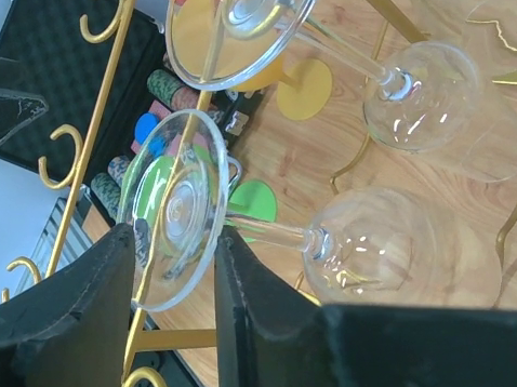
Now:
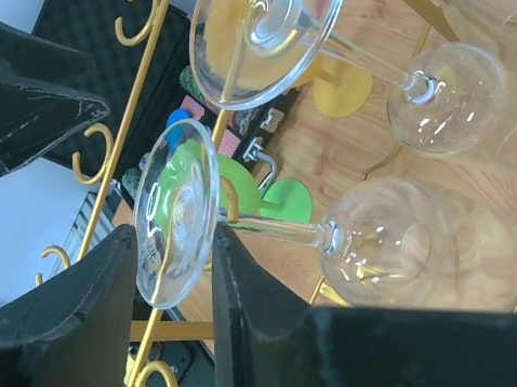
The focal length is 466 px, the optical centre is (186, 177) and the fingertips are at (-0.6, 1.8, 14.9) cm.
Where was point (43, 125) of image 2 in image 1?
out of view
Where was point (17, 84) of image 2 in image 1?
out of view
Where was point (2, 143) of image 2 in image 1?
out of view
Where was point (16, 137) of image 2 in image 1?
out of view
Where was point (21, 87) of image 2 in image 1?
out of view
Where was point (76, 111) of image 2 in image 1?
[17, 110]
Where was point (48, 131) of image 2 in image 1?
out of view
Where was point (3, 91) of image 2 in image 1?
out of view
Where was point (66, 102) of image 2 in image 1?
[6, 102]
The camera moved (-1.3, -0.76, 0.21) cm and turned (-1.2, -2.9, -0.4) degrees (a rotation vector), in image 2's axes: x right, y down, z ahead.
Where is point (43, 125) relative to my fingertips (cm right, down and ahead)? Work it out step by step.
Same point in image 1: out of view, so can't triangulate
Estimated depth ~ 30.4 cm
Right of the camera = (x - centre x) * depth / focal length = (43 - 186) * 30.4 / 466 = -9.3 cm
Down from the camera = (y - centre y) * depth / focal length = (125 - 177) * 30.4 / 466 = -3.4 cm
From the fingertips = (right, down, depth) - fingertips = (-9.3, -3.4, 30.4) - (-0.6, 1.8, 14.9) = (-8.7, -5.2, 15.5) cm
Is that point where the fingertips would close? no
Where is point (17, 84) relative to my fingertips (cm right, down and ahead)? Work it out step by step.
Same point in image 1: out of view, so can't triangulate
Estimated depth ~ 27.9 cm
Right of the camera = (x - centre x) * depth / focal length = (17 - 186) * 27.9 / 466 = -10.1 cm
Down from the camera = (y - centre y) * depth / focal length = (84 - 177) * 27.9 / 466 = -5.6 cm
From the fingertips = (right, down, depth) - fingertips = (-10.1, -5.6, 27.9) - (-0.6, 1.8, 14.9) = (-9.5, -7.4, 13.0) cm
Is that point where the fingertips would close? no
